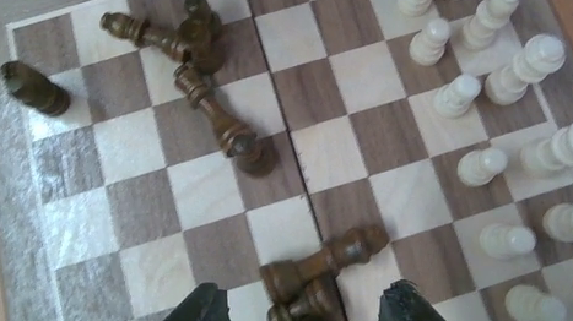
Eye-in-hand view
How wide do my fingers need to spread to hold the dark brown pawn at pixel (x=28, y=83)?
1.4 cm

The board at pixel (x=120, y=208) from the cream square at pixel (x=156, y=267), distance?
3.2 cm

